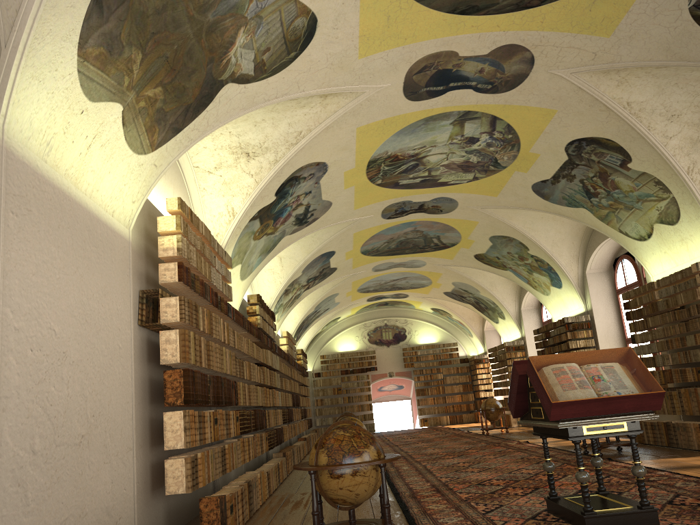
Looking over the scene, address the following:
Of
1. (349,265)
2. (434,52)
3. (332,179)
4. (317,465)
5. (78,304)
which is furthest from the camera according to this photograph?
(349,265)

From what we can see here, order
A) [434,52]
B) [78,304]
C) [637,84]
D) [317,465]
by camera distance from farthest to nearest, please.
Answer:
[637,84]
[434,52]
[317,465]
[78,304]

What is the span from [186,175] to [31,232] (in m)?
6.68

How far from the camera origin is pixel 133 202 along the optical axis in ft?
26.5

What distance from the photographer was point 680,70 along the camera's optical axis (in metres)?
10.8

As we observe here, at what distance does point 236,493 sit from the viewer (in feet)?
28.7

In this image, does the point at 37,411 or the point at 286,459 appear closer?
the point at 37,411

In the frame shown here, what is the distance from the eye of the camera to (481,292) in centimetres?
2872

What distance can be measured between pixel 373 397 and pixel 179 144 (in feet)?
106

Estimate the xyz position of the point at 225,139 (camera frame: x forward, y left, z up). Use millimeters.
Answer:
(11399, 2346, 2549)

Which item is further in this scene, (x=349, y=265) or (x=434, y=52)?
(x=349, y=265)

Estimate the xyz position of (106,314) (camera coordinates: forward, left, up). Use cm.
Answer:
(708, 284, -46)

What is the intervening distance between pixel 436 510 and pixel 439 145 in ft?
28.9

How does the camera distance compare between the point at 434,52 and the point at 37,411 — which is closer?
the point at 37,411

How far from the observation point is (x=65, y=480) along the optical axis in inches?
224

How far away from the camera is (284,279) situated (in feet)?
66.3

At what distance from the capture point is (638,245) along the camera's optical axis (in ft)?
52.3

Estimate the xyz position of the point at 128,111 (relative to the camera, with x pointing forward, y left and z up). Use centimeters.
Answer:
(706, 259, 190)

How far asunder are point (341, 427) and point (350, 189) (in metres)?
9.69

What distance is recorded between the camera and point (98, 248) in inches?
276

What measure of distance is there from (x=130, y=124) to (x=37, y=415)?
11.8ft

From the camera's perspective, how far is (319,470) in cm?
682

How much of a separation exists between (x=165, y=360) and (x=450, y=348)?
30174mm
